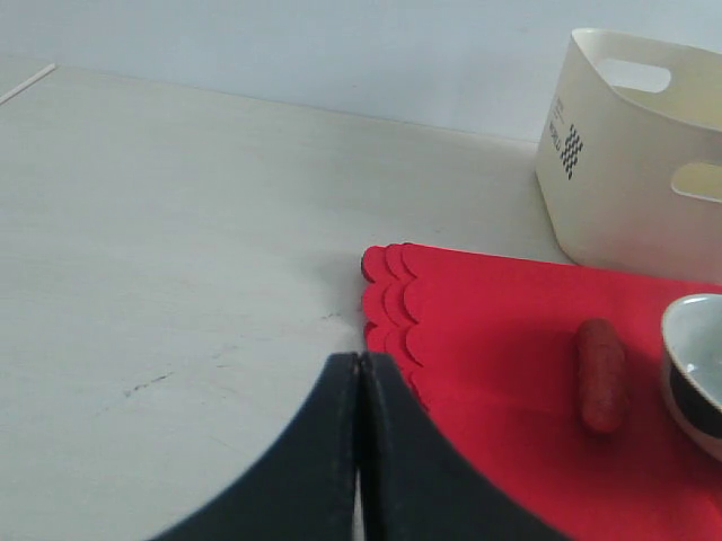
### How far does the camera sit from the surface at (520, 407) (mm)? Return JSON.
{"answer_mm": 321}

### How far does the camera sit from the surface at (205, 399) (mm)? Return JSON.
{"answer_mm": 309}

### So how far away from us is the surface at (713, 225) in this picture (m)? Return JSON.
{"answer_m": 0.405}

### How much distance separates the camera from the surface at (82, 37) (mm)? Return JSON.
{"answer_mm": 627}

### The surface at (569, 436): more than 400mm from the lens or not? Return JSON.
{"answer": false}

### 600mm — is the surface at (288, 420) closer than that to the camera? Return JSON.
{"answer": true}

